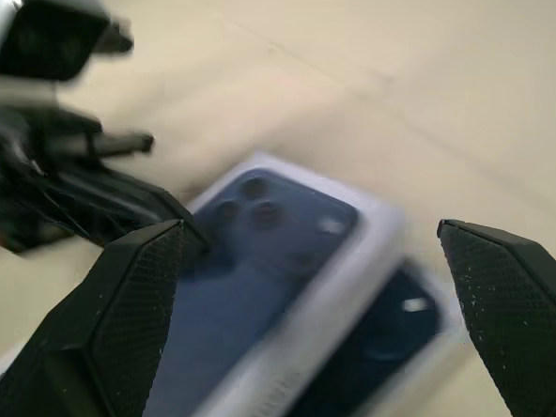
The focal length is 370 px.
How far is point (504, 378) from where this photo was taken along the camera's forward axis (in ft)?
0.24

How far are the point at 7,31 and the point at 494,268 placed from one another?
0.536 ft

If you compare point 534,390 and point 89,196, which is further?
point 89,196

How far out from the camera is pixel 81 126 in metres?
0.16

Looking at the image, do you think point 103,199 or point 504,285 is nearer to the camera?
point 504,285

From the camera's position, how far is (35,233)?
153mm

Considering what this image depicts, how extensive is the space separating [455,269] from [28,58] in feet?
0.54

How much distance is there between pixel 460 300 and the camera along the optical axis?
91 millimetres

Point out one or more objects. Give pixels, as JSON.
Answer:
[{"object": "phone", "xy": [378, 357]}]

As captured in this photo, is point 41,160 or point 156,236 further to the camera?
point 41,160

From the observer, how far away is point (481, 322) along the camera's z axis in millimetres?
81

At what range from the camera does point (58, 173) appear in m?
0.15

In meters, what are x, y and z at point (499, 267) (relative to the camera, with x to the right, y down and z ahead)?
(0.046, 0.012, 0.076)

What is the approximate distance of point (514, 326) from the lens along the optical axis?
71 mm

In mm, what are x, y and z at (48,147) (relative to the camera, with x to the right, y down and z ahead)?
(-93, -25, 149)

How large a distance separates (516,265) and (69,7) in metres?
0.16

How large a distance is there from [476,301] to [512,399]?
0.02 metres

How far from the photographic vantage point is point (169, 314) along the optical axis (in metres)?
0.09
